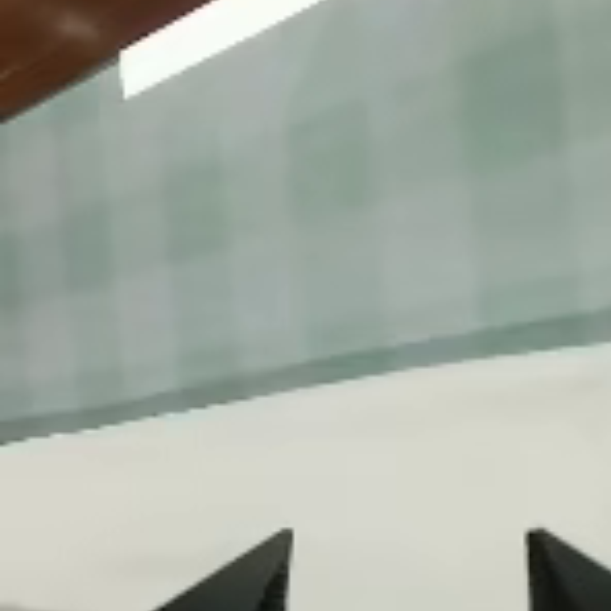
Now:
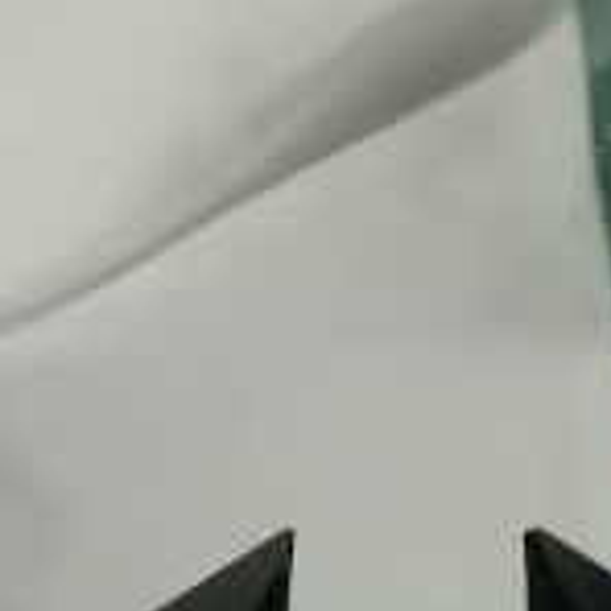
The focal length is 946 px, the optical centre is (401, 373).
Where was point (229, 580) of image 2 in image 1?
on the gripper
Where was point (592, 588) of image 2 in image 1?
on the gripper
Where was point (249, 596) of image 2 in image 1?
on the gripper
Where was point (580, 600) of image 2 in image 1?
on the gripper
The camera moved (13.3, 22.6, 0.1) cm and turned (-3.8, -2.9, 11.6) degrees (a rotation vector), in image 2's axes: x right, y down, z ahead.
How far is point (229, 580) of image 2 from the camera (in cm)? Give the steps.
In image 1: it moves with the camera, so can't triangulate
Estimated depth ≈ 16.3 cm
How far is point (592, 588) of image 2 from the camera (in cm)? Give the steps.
In image 1: it moves with the camera, so can't triangulate
Estimated depth ≈ 16.2 cm
